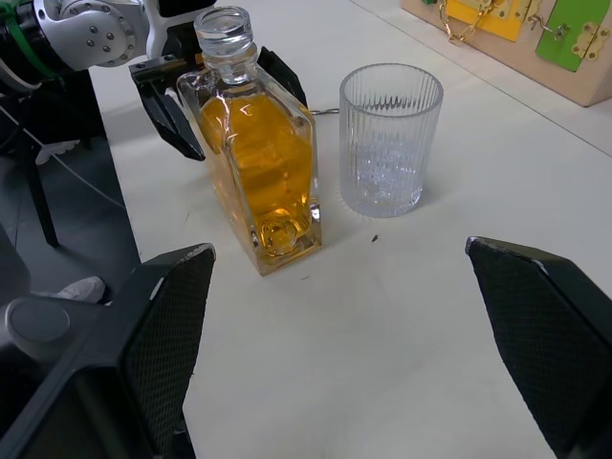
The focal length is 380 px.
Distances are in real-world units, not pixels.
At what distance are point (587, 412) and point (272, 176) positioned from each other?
176 millimetres

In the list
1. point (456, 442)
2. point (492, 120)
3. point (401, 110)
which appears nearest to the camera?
point (456, 442)

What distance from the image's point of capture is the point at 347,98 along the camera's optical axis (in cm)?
24.4

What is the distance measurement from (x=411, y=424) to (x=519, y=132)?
286 mm

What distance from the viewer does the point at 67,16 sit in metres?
0.281

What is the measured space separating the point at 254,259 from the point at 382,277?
0.291 ft

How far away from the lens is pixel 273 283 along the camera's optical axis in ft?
0.861

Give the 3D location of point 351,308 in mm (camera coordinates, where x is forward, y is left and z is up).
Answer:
(247, -29, -54)

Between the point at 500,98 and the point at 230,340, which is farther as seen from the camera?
the point at 500,98

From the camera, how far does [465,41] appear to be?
18.15 inches

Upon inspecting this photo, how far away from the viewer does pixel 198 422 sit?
0.680 feet

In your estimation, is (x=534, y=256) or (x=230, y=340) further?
(x=230, y=340)

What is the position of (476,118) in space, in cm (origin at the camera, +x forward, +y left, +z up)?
(37.1, -16.8, 10.7)

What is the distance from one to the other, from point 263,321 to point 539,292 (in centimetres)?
19.3

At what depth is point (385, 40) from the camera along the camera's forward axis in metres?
0.484

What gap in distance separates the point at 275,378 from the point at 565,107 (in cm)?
37.6

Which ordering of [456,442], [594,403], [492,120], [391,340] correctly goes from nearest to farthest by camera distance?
[594,403], [456,442], [391,340], [492,120]

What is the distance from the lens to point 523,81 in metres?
0.405

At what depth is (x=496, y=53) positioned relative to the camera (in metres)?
0.432

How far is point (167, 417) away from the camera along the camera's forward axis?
0.069 m

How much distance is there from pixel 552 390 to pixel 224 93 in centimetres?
18.4

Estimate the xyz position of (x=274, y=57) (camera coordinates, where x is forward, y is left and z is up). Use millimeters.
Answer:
(288, 25, 129)
